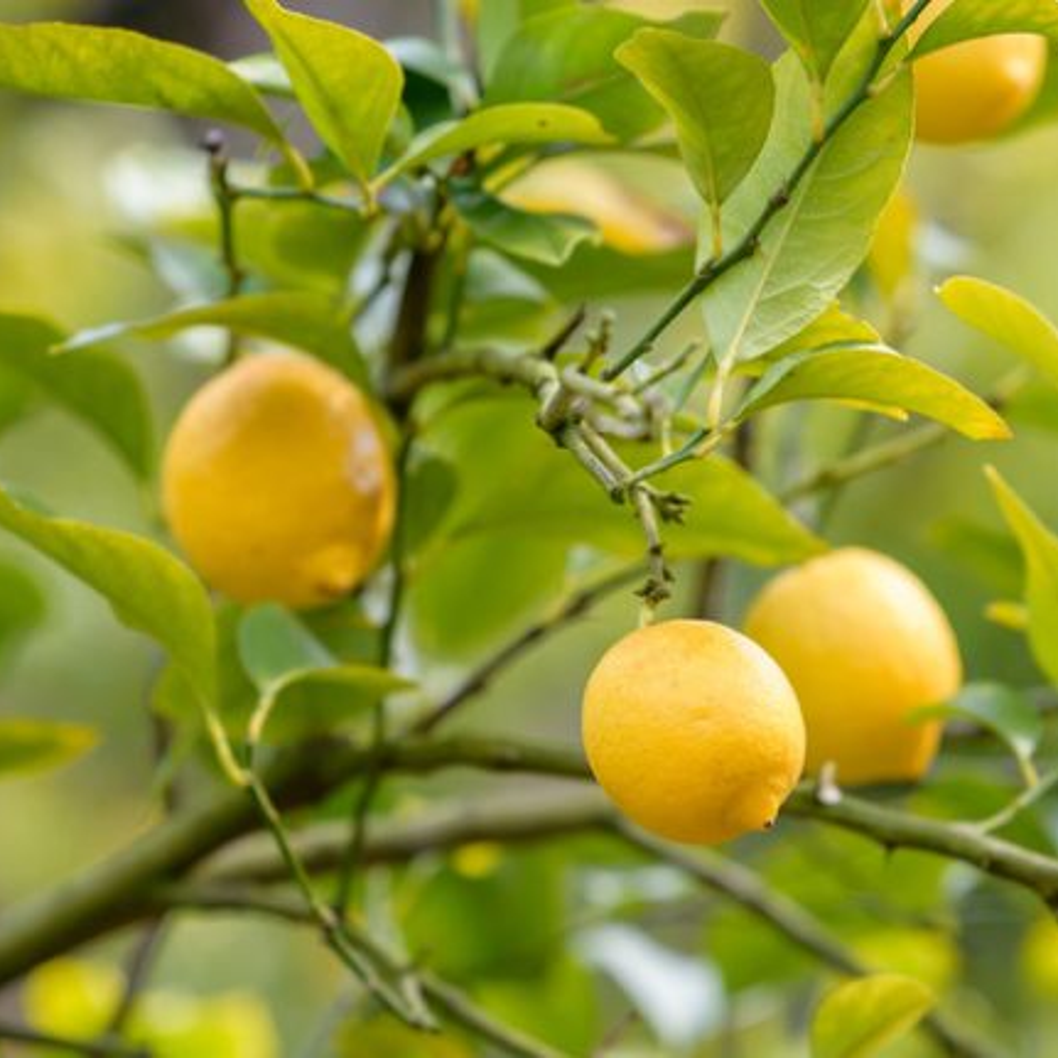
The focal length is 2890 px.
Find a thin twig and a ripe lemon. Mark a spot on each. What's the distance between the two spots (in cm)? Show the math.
Thin twig: at (524, 644), depth ≈ 85.6 cm
Ripe lemon: at (278, 482), depth ≈ 77.7 cm
Difference in the image plane ≈ 7.9 cm
Depth difference = 85.6 - 77.7 = 7.9 cm
Straight-line distance = sqrt(difference in the image plane^2 + depth difference^2) = sqrt(7.9^2 + 7.9^2) = 11.2 cm
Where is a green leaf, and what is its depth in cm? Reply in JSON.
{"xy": [99, 72], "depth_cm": 71.9}
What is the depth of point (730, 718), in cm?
64.4
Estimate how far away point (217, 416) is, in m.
0.791
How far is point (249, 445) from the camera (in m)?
0.783
